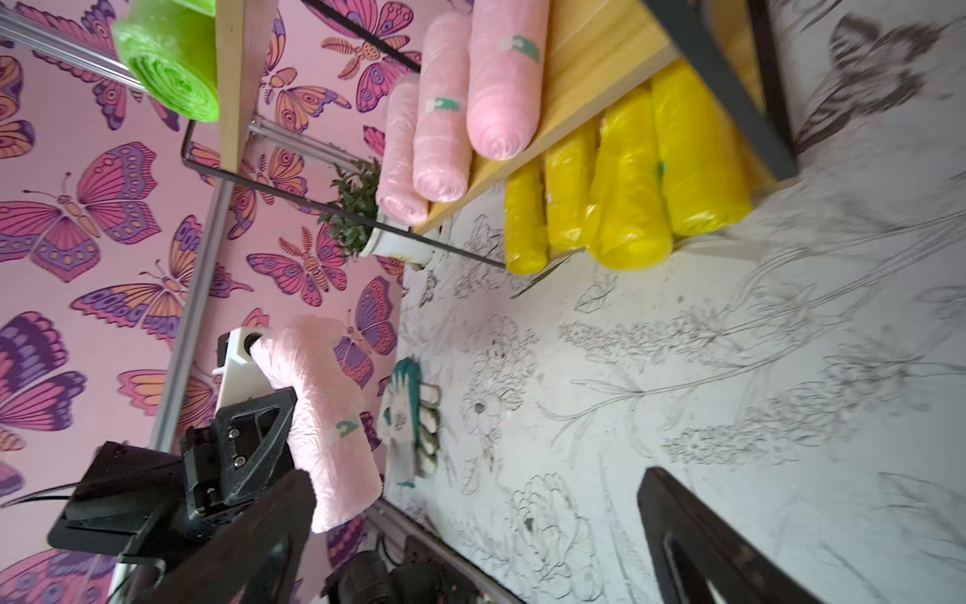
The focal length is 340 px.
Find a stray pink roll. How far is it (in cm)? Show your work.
Pixel: (400, 202)
Edges: (393, 87), (403, 223)
Span in pixels = sqrt((403 - 393)**2 + (223 - 87)**2) = 136 px
Real span ~ 13.1 cm
Distance from the camera = focal length * real span / span in pixels = 340 * 13.1 / 136 = 32.8 cm
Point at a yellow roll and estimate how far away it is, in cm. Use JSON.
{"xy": [706, 187], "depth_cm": 25.0}
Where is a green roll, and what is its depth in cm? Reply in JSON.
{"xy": [166, 36], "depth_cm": 18.2}
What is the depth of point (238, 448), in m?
0.253
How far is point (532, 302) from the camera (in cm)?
45.2
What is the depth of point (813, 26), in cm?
25.6
